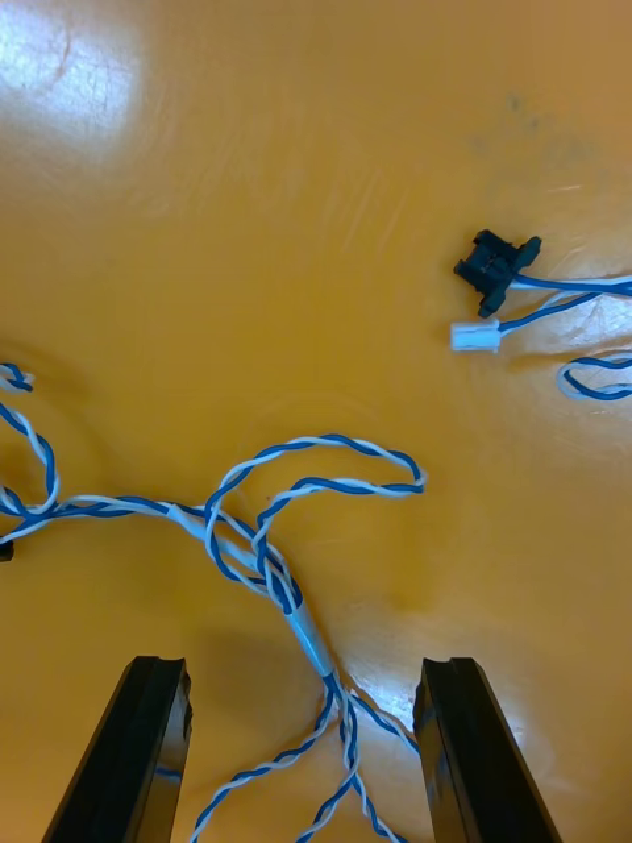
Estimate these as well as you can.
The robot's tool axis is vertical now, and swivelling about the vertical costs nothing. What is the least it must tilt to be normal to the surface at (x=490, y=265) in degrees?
13 degrees
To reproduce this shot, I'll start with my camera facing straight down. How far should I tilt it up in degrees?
17 degrees
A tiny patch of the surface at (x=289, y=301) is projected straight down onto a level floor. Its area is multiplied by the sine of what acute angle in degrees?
90 degrees
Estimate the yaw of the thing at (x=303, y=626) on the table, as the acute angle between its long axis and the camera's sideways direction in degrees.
68 degrees
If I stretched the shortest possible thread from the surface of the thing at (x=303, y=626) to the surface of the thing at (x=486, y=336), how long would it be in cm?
6.1 cm
